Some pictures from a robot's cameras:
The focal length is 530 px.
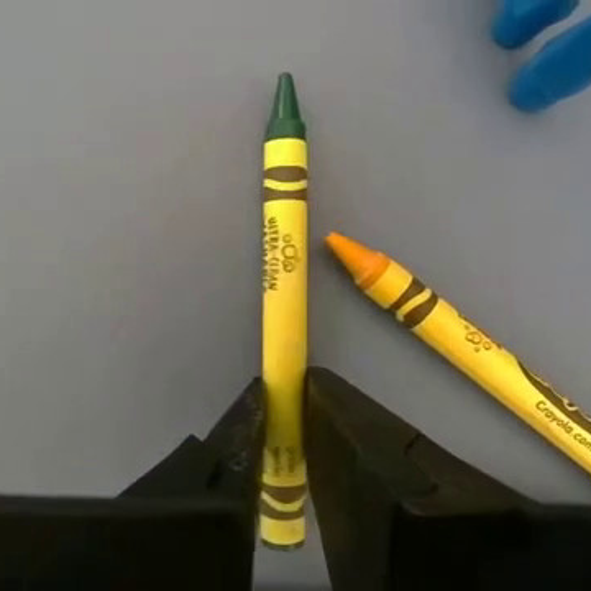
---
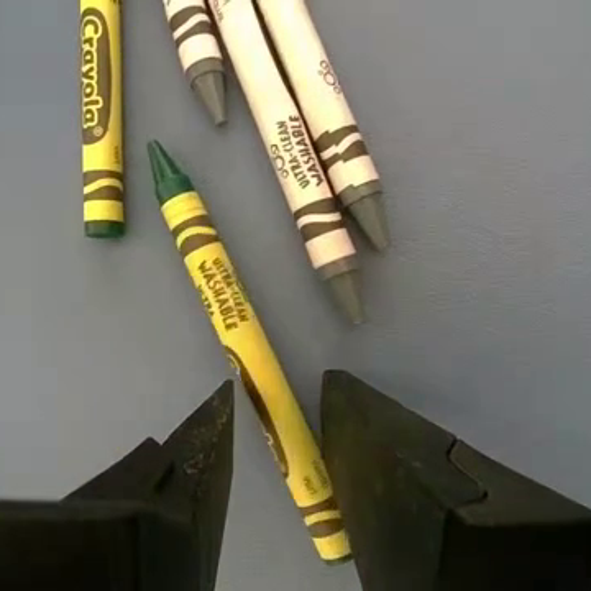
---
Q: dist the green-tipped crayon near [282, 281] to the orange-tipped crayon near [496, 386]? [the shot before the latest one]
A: 4.5 centimetres
